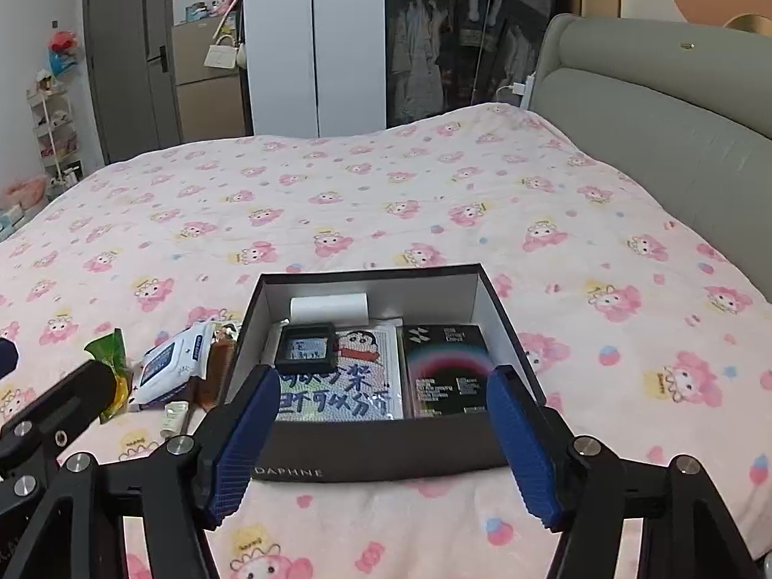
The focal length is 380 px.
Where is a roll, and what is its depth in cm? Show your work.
Position in the image: (329, 307)
Edges: (290, 313), (368, 308)
Size in pixels = √((368 − 290)² + (313 − 308)²) = 78 px
Real size ≈ 9.9 cm
Depth = focal length × real size ÷ size in pixels = 380 × 9.9 ÷ 78 = 48.2 cm
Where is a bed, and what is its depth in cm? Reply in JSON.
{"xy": [510, 218], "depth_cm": 71.6}
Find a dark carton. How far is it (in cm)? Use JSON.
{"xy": [446, 371], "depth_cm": 41.6}
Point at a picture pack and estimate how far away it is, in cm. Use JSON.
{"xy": [351, 377], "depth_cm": 41.9}
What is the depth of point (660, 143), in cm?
66.3
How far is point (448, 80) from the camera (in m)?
1.91
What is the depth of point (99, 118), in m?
2.23
